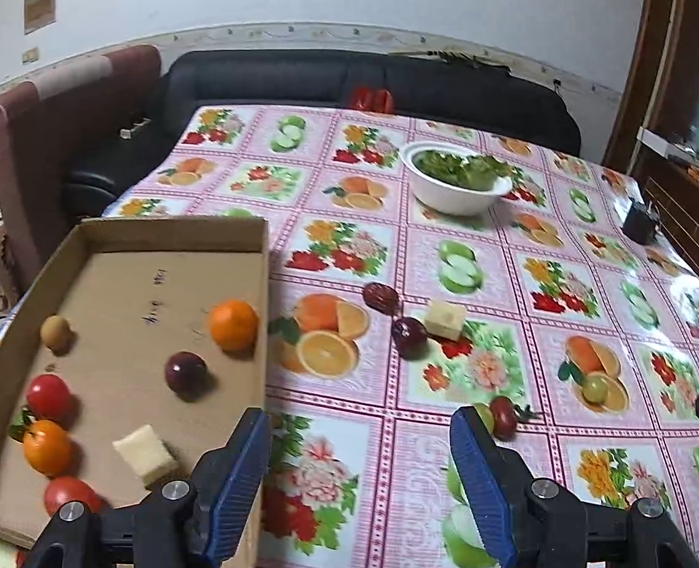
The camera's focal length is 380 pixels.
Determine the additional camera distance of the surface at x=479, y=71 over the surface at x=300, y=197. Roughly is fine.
~943 millimeters
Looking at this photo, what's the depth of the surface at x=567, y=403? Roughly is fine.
~257 millimeters
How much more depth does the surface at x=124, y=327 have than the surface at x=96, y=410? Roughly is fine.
~60 millimeters
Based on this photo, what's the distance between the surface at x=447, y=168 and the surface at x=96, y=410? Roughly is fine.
~463 millimeters
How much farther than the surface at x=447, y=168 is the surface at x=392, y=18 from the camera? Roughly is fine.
~928 millimeters
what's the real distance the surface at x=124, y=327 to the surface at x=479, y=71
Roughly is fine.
~1665 millimeters
